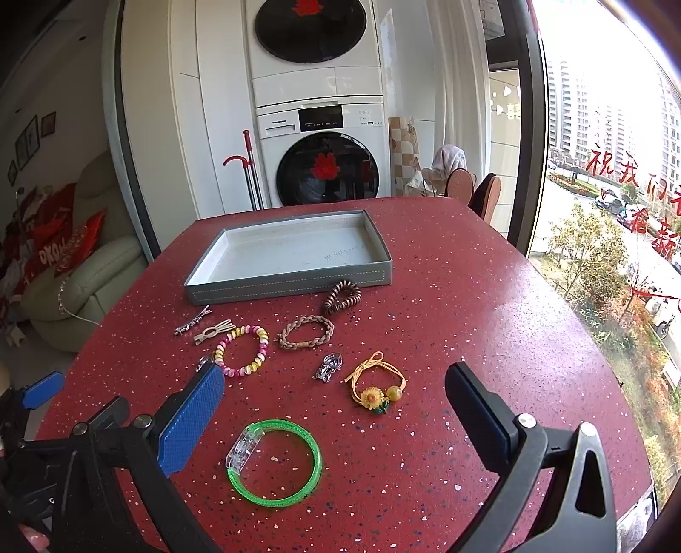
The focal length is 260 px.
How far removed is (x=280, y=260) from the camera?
1.374ft

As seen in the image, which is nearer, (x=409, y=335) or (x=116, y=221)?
(x=409, y=335)

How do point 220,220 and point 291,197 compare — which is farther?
point 291,197

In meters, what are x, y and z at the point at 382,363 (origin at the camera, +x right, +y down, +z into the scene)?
(0.047, 0.069, 0.240)

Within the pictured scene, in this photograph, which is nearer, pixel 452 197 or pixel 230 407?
pixel 230 407

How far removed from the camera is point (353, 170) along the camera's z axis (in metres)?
1.15

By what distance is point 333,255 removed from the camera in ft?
1.36

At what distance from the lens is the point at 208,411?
89 millimetres

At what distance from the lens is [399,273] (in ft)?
1.20

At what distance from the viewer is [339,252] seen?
422mm

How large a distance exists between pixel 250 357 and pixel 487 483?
0.840 ft

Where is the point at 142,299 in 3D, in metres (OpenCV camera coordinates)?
(-0.347, 0.016, 0.384)

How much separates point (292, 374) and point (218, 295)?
17.0 centimetres

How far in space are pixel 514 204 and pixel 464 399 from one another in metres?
1.10

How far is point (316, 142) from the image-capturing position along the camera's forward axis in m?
1.06

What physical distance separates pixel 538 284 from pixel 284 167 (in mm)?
1139

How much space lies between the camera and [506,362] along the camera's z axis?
0.22m
